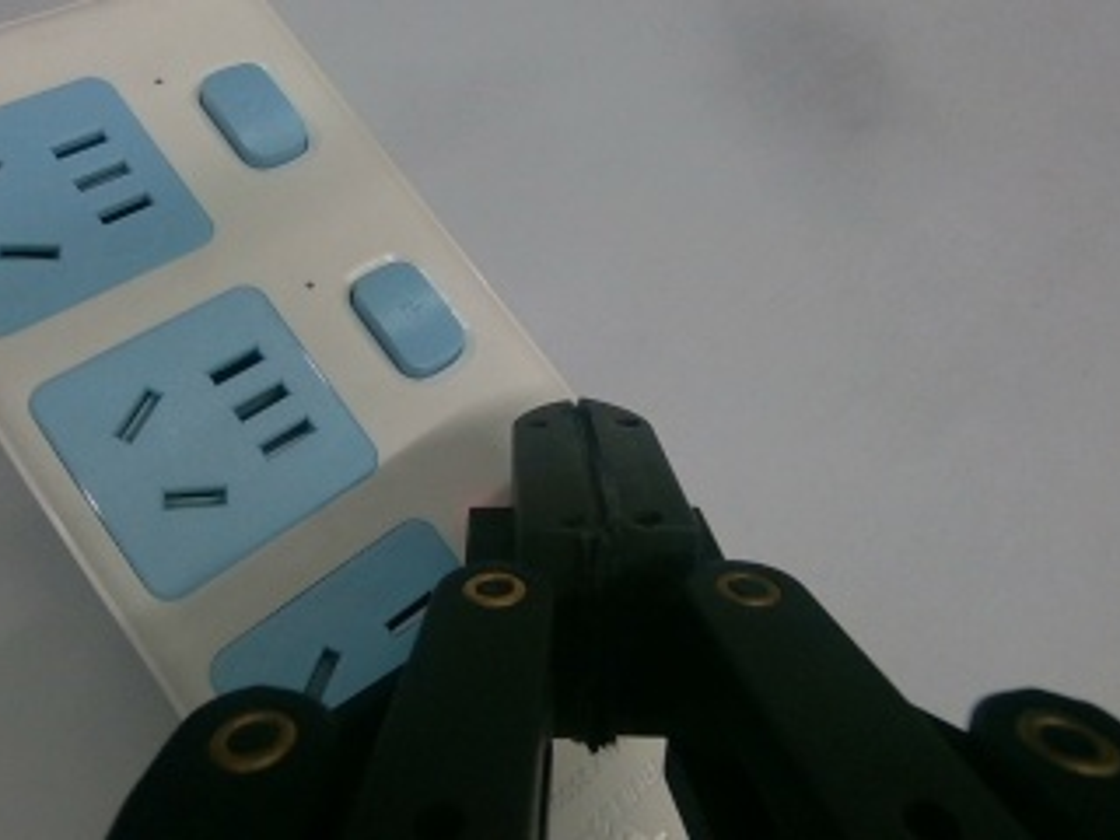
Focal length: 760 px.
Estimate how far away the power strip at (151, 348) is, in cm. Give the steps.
True size ≈ 6.8 cm
Endpoints: (5, 446), (401, 182)
Apparent size = √((401 - 5)² + (446 - 182)²) = 476 px
Distance from the camera = focal length × true size / apparent size = 760 × 6.8 / 476 = 10.9 cm
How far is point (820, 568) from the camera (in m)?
0.15
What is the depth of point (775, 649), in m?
0.06
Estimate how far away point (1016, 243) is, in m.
0.20
